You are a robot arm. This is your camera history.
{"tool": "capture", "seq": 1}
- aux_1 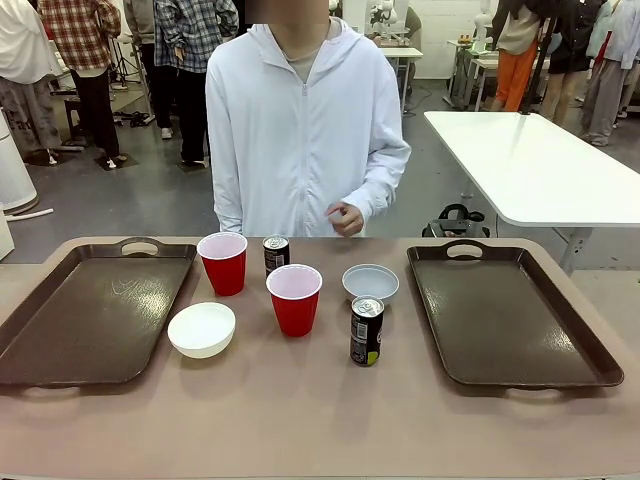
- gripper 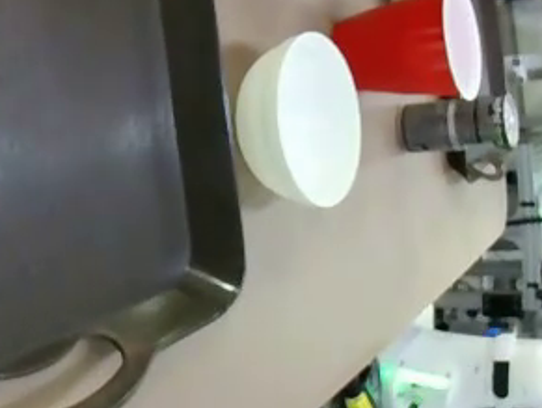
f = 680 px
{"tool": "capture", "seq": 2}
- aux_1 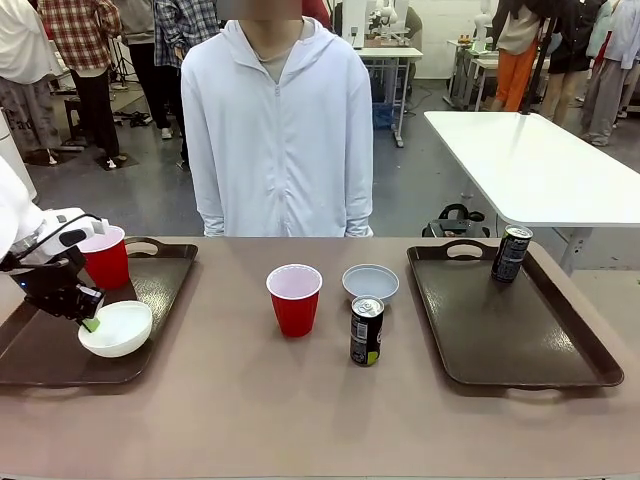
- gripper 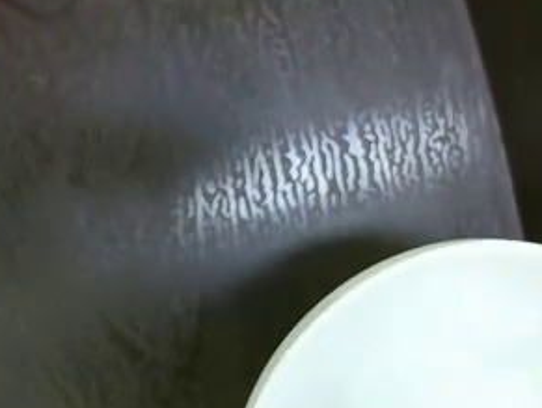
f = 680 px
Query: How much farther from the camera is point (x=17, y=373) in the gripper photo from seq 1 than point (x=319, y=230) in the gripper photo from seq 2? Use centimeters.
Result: 9 centimetres
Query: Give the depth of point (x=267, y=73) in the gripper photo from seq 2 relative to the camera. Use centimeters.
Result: 18 centimetres
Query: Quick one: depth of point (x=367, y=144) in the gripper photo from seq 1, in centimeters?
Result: 61 centimetres
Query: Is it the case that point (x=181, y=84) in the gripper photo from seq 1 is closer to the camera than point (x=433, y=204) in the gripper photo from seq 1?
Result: Yes
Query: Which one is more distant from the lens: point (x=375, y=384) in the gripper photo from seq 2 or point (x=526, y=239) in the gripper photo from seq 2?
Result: Point (x=526, y=239) in the gripper photo from seq 2
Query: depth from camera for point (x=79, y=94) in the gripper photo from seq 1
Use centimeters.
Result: 32 centimetres
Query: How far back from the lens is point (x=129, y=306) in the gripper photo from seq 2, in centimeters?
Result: 18 centimetres
